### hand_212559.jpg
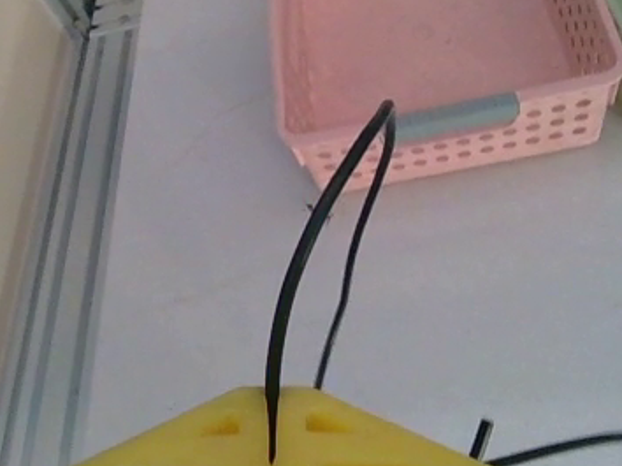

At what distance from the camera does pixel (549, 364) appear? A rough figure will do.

around 41 cm

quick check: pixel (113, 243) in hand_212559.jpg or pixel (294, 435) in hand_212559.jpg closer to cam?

pixel (294, 435) in hand_212559.jpg

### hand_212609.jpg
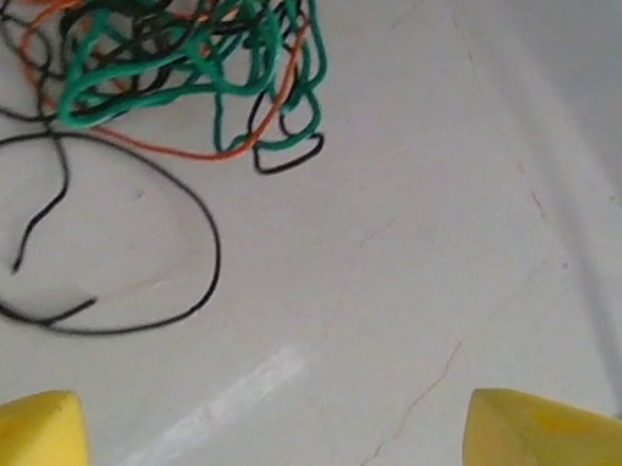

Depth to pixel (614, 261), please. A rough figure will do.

around 36 cm

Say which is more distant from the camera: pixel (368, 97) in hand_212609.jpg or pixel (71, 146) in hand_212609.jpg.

pixel (368, 97) in hand_212609.jpg

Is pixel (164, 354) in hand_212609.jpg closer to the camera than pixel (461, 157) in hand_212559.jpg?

yes

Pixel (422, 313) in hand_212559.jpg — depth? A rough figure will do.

around 44 cm

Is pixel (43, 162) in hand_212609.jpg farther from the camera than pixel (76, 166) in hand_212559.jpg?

no

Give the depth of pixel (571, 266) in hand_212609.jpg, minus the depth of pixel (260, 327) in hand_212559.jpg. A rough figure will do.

-13 cm

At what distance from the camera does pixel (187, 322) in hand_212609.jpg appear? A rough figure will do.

around 23 cm

